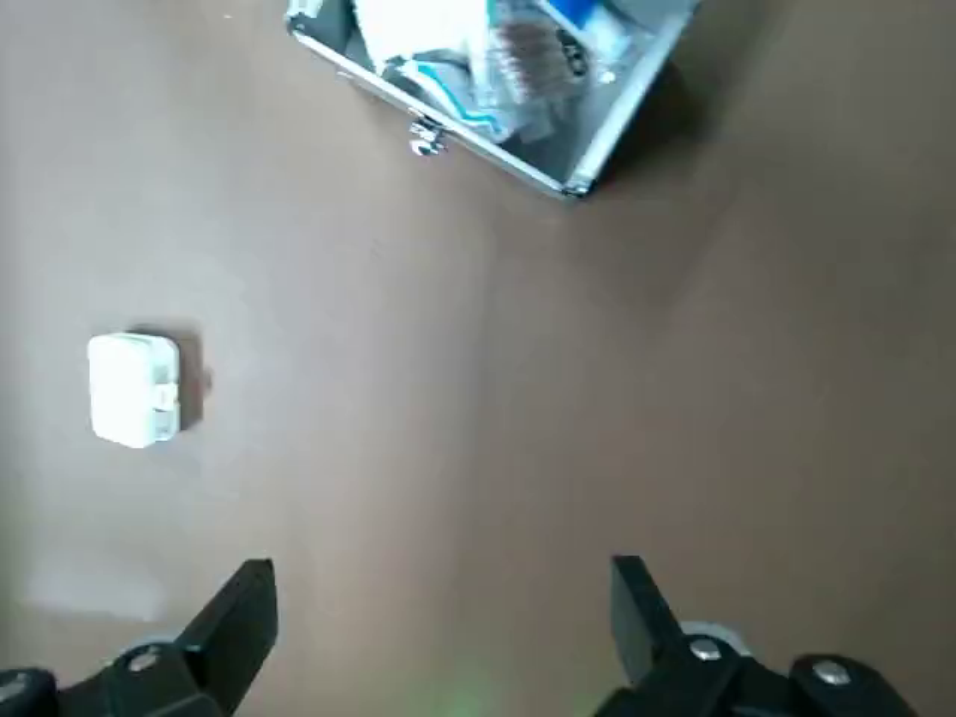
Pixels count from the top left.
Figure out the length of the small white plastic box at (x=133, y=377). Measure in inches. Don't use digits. four inches
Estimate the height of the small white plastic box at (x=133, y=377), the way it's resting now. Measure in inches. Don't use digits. two inches
